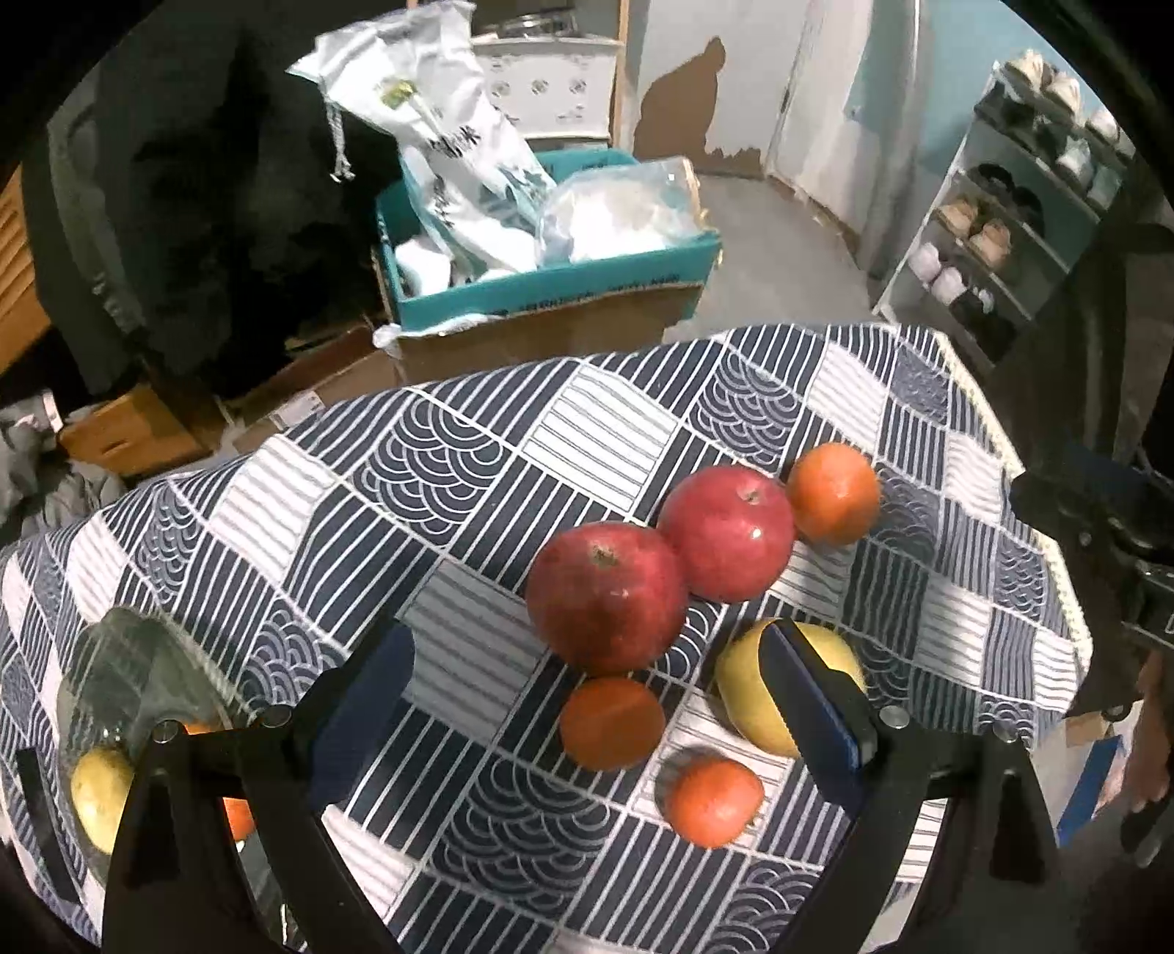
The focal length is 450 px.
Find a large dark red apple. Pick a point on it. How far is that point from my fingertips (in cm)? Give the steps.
Where the fingertips would meet: pixel (583, 612), depth ≈ 13.1 cm
Large dark red apple: pixel (605, 588), depth ≈ 17.4 cm
Ahead = object depth − fingertip depth = 17.4 − 13.1 = 4.3 cm
Right of the fingertips ≈ 0.9 cm
Down from the fingertips ≈ 0.2 cm
Straight-line distance = √(ahead² + right² + down²) = √(4.3² + 0.9² + 0.2²) = 4.4 cm
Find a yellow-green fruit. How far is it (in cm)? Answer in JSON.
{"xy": [748, 700], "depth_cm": 17.7}
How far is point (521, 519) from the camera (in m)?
0.246
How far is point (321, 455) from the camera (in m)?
0.232
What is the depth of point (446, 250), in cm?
41.2
